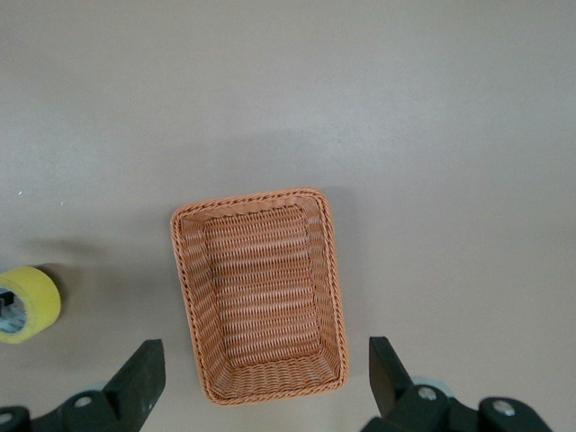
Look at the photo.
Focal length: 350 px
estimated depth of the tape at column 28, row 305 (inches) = 21
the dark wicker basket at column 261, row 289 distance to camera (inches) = 23
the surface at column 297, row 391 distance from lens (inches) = 22
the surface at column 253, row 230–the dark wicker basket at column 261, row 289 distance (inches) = 4
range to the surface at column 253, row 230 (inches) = 23
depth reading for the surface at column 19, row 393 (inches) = 24
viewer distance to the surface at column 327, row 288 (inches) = 22
